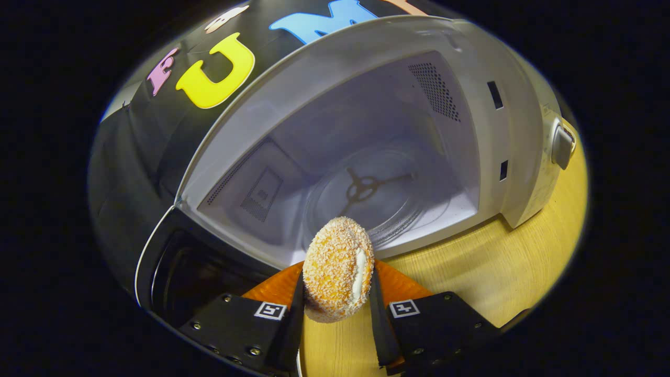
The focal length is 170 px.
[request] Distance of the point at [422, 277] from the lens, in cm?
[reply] The point at [422, 277] has a depth from the camera of 15.4 centimeters.
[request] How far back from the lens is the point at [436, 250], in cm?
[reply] The camera sees the point at [436, 250] at a depth of 16.8 centimeters.
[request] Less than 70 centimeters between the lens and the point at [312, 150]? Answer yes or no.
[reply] yes
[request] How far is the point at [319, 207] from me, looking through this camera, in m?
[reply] From the lens, the point at [319, 207] is about 0.288 meters away.
